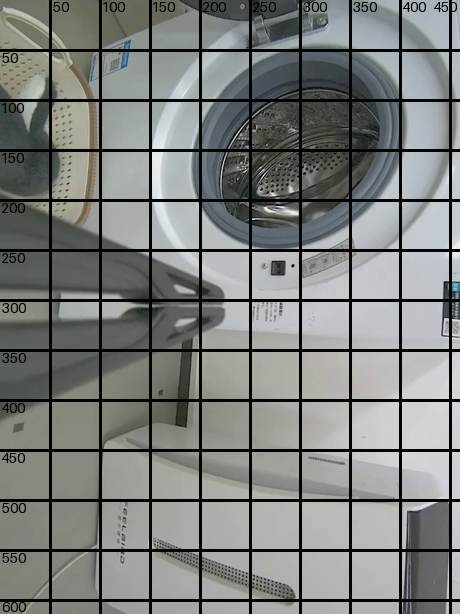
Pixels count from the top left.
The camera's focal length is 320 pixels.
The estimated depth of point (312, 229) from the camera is 459 millimetres.
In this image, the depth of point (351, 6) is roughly 466 millimetres.
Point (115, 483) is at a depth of 748 millimetres.
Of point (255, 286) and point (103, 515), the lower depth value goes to point (255, 286).
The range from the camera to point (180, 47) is 580 millimetres.
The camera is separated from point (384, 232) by 420 millimetres.
